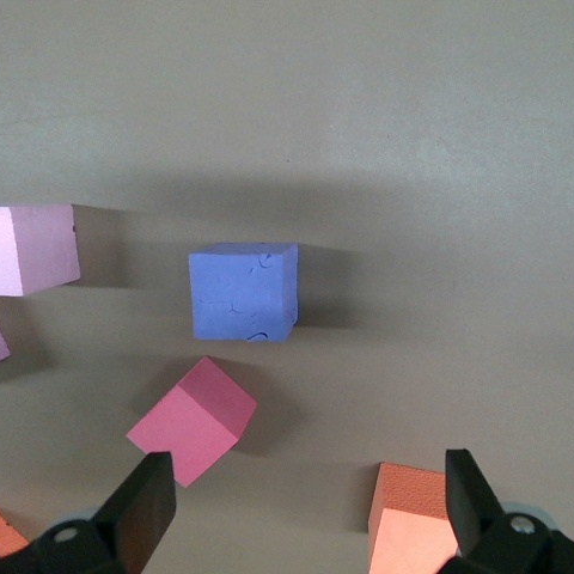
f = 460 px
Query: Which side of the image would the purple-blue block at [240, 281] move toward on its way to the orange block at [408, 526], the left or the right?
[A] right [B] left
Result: [A] right
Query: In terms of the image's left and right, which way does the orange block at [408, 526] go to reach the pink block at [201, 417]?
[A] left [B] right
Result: [A] left
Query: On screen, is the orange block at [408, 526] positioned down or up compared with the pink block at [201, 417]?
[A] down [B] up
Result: [A] down
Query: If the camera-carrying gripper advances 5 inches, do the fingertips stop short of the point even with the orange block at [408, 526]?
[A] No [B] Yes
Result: [B] Yes
